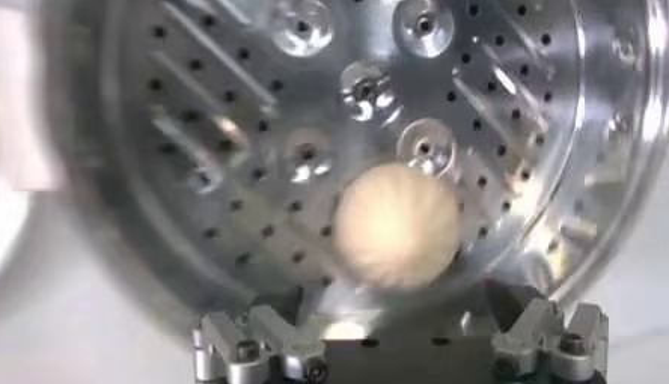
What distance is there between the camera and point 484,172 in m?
0.31

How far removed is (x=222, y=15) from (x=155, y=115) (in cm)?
6.6

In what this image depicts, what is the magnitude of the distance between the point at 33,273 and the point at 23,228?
0.132 ft

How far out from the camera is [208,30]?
280 millimetres

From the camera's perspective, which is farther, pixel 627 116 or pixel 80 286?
pixel 80 286

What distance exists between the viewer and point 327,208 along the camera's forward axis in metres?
0.31

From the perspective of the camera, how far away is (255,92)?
0.29 meters

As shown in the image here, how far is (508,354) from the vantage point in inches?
5.77

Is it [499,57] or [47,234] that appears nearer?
[499,57]

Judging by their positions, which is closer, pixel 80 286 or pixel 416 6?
pixel 416 6

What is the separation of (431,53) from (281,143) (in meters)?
0.10

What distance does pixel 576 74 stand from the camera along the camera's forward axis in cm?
30.2

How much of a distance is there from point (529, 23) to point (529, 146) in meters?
0.08

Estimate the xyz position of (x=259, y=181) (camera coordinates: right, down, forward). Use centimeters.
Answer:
(-4.3, -0.6, 30.3)

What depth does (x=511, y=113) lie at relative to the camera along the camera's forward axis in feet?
1.00

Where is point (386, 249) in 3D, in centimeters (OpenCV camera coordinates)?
(3.0, 3.2, 27.6)

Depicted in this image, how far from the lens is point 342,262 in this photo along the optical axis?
31.6 cm

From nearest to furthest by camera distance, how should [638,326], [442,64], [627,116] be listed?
[627,116] < [442,64] < [638,326]

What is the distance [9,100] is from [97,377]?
1.068 feet

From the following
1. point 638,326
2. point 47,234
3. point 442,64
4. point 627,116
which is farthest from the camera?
point 638,326

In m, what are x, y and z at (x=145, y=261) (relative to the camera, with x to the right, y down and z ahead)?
(-0.093, 0.034, 0.257)

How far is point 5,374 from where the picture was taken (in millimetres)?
459

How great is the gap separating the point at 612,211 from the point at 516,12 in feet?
0.44
